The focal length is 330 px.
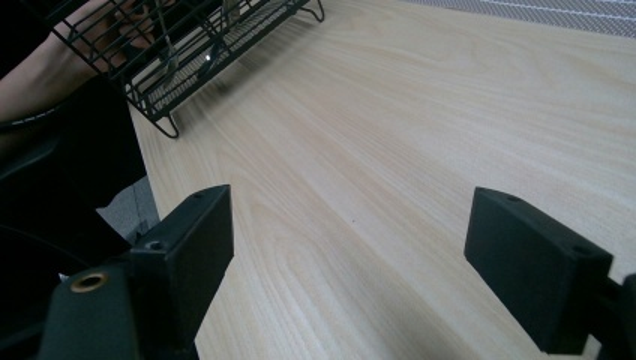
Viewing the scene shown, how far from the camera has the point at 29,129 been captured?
40.5cm

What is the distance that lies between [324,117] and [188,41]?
1.147ft

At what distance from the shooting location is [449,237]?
149mm

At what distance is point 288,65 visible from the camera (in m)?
0.31

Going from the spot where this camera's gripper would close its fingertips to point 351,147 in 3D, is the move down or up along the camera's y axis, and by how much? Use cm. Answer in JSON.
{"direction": "up", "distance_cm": 3.0}

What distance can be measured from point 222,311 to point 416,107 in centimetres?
16.8

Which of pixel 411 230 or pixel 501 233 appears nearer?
pixel 501 233

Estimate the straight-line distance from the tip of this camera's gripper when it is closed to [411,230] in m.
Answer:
0.06

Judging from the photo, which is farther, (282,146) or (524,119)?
(282,146)

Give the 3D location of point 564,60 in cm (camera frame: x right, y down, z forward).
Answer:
(13.5, -6.6, 17.6)

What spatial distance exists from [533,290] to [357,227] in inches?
4.12

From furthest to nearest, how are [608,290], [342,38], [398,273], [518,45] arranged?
[342,38] → [518,45] → [398,273] → [608,290]

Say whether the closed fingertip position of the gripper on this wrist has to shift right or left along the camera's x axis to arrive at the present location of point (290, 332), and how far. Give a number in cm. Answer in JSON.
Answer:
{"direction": "left", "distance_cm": 2.2}

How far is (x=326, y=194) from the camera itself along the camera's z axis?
0.647ft

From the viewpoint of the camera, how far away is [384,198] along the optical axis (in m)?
0.18

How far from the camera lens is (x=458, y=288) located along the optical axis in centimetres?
13.5

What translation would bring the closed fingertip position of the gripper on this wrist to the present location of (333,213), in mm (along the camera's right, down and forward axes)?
(1, 10, 74)

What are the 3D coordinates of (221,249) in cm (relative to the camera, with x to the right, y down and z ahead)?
(-2.6, 1.9, 8.9)

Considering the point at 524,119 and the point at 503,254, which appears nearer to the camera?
the point at 503,254

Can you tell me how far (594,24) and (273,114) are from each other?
0.21 m

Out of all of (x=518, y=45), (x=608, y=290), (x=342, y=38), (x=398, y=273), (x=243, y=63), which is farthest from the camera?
(x=243, y=63)

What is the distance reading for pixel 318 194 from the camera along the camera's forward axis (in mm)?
200

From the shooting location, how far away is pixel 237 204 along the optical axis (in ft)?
0.75

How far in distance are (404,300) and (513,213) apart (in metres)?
0.08

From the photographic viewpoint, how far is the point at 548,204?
5.44 inches

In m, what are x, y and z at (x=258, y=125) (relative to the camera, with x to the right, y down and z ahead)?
(-0.049, -0.047, 0.274)

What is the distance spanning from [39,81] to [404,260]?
473 mm
